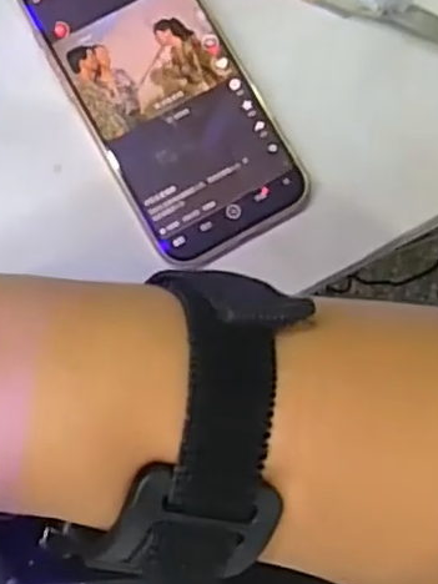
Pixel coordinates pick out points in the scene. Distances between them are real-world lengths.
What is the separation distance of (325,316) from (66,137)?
214 mm

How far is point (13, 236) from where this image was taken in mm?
353

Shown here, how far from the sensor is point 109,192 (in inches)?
14.17

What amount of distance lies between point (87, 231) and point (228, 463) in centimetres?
21.2

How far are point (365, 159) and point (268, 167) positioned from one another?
5.4cm

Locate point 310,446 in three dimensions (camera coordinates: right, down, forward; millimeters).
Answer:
(19, 33, 174)

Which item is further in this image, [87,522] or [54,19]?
[54,19]

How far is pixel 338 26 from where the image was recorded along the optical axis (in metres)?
0.39

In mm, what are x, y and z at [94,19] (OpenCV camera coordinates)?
(-60, -132, 354)

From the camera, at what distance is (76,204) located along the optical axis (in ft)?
1.18

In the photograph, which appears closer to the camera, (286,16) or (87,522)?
(87,522)

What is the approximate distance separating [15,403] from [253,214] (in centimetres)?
22.9

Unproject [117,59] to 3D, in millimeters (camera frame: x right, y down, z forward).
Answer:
(-48, -111, 354)

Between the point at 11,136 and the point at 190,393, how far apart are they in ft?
0.79

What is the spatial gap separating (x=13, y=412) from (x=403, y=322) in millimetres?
103

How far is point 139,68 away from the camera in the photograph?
354mm

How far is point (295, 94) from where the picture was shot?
37.4 centimetres

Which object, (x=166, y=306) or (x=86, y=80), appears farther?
(x=86, y=80)

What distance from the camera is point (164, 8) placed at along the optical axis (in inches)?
14.10

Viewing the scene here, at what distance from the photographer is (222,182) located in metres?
0.36

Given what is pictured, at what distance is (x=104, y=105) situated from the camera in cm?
35.2
